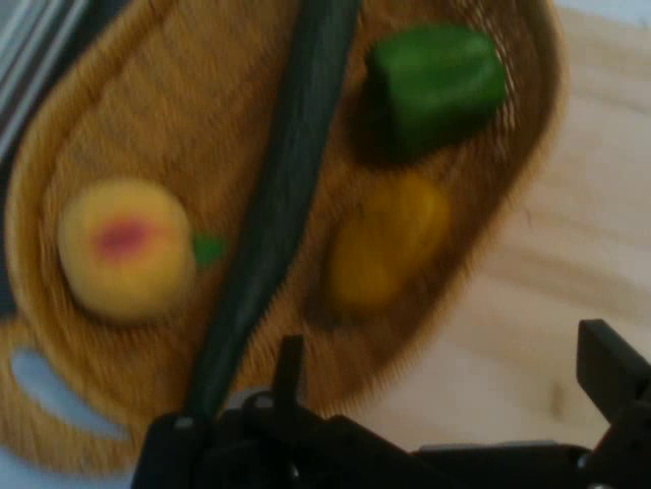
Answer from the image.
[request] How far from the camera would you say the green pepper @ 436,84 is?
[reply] approximately 36.8cm
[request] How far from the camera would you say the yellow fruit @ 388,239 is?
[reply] approximately 34.1cm
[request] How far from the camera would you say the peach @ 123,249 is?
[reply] approximately 35.1cm
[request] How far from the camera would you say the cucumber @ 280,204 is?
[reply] approximately 36.2cm
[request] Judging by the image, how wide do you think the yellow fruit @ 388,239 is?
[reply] approximately 5.3cm
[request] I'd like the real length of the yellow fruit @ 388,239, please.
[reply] approximately 9.4cm
